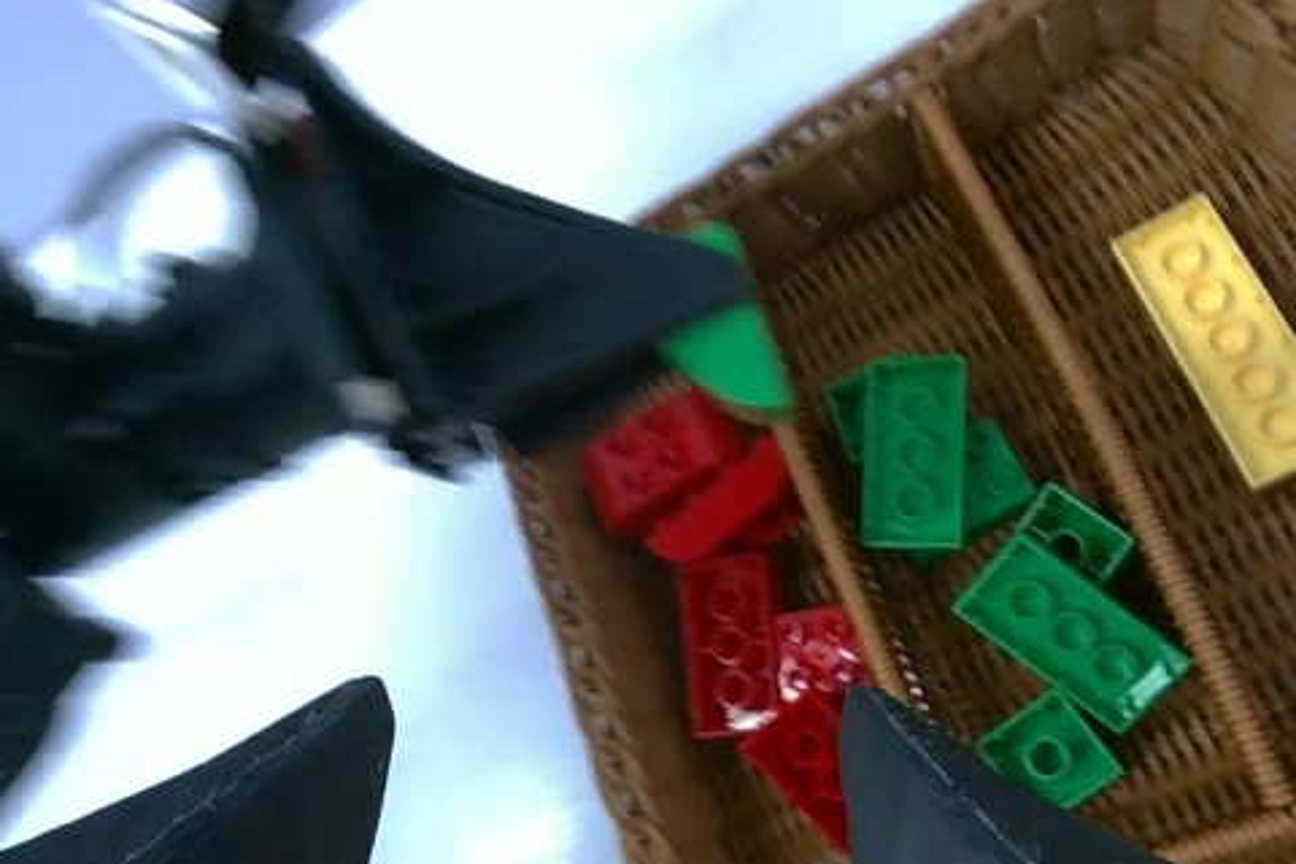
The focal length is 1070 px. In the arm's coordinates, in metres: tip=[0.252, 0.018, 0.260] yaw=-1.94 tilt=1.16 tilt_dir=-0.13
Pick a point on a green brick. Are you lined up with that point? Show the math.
Green brick: at (1043, 749)
Going straight down, the gripper lands at: (982, 774)
Gap right in the image ≈ 0.023 m
Gap up in the image ≈ 0.006 m
Image right, in the arm's axes = (cos(yaw), sin(yaw)) = (cos(-1.94), sin(-1.94)) = (-0.361, -0.933)
Image up, in the arm's axes = (-sin(yaw), cos(yaw)) = (0.933, -0.361)
Move = gap right * image right + gap up * image up = 0.023 * (-0.361, -0.933) + 0.006 * (0.933, -0.361) = (-0.003, -0.024) m
Target = tip + move = (0.252, 0.018) + (-0.003, -0.024) = (0.249, -0.006) m
Distance to move = sqrt((-0.003)^2 + (-0.024)^2) = 0.024 m
Lined up (within 0.02 m)? 0.024 >= 0.02, so no
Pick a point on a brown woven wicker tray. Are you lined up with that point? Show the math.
Brown woven wicker tray: at (989, 241)
Going straight down, the gripper lands at: (982, 774)
Gap right in the image ≈ 0.025 m
Gap up in the image ≈ 0.163 m
Image right, in the arm's axes = (cos(yaw), sin(yaw)) = (cos(-1.94), sin(-1.94)) = (-0.361, -0.933)
Image up, in the arm's axes = (-sin(yaw), cos(yaw)) = (0.933, -0.361)
Move = gap right * image right + gap up * image up = 0.025 * (-0.361, -0.933) + 0.163 * (0.933, -0.361) = (0.143, -0.082) m
Target = tip + move = (0.252, 0.018) + (0.143, -0.082) = (0.395, -0.064) m
Distance to move = sqrt(0.143^2 + (-0.082)^2) = 0.165 m
Lined up (within 0.02 m)? 0.165 >= 0.02, so no
